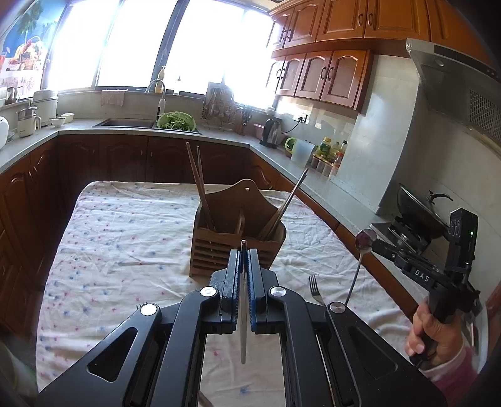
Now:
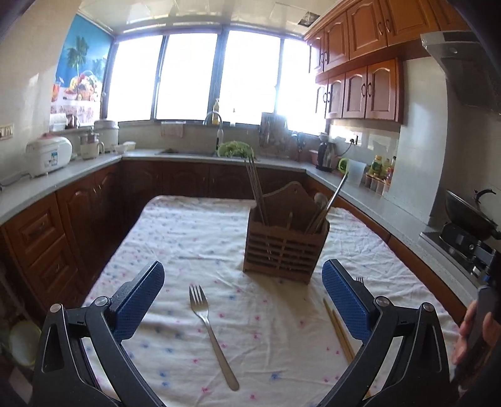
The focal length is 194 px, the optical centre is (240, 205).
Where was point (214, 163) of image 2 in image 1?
[154, 135]
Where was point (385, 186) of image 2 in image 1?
[333, 169]
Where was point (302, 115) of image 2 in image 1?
[251, 88]
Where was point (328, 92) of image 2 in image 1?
[283, 69]
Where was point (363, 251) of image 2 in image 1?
[312, 242]
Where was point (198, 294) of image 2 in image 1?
hidden
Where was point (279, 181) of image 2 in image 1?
[221, 155]
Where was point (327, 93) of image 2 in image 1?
[282, 69]
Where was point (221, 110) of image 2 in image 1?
[165, 78]
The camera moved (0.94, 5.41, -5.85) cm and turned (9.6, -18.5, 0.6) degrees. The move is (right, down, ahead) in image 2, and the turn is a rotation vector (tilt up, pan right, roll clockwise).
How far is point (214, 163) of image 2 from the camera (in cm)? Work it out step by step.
In image 1: (154, 135)
Lens distortion: too large to triangulate
Estimated depth: about 133.4 cm
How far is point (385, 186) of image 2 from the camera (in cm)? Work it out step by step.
In image 1: (333, 169)
Lens distortion: too large to triangulate
Estimated depth: about 93.0 cm
